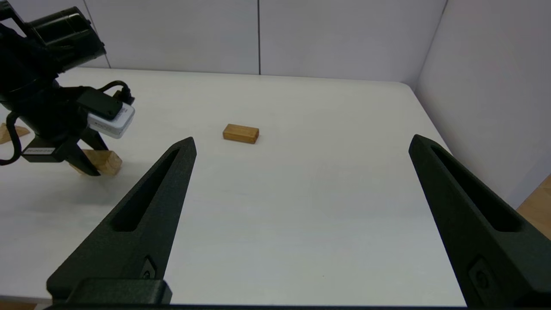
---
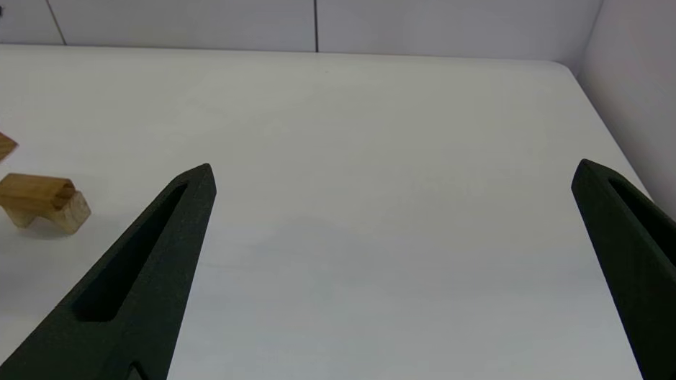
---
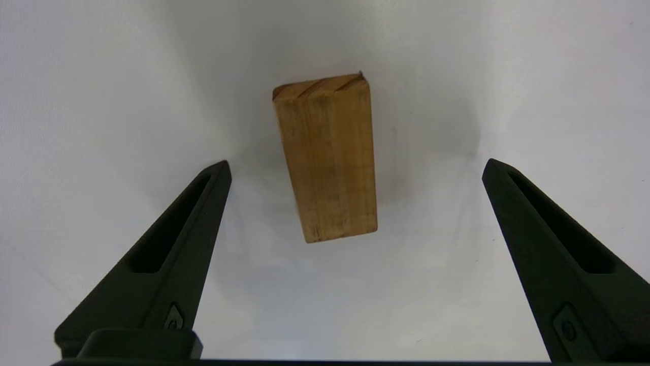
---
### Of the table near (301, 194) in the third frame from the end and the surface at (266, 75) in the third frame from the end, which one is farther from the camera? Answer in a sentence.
Between the surface at (266, 75) in the third frame from the end and the table near (301, 194) in the third frame from the end, the more distant from the lens is the surface at (266, 75) in the third frame from the end.

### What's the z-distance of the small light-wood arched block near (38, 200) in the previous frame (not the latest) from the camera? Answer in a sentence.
The distance between the lens and the small light-wood arched block near (38, 200) in the previous frame (not the latest) is 15.0 inches.

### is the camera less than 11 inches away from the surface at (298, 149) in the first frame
no

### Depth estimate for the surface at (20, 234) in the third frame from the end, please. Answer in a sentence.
The surface at (20, 234) in the third frame from the end lies at roughly 13.4 inches from the camera.

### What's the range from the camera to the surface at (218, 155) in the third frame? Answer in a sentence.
Seen from the camera, the surface at (218, 155) in the third frame lies at a depth of 6.5 inches.

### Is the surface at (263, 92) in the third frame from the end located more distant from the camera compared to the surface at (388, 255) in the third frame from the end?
yes

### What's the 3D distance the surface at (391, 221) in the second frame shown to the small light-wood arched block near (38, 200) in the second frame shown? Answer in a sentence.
The segment joining the surface at (391, 221) in the second frame shown and the small light-wood arched block near (38, 200) in the second frame shown has a length of 11.6 inches.

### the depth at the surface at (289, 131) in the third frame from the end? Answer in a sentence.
The distance from the camera to the surface at (289, 131) in the third frame from the end is 20.3 inches.

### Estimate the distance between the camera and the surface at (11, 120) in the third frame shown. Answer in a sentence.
The depth of the surface at (11, 120) in the third frame shown is 5.7 inches.

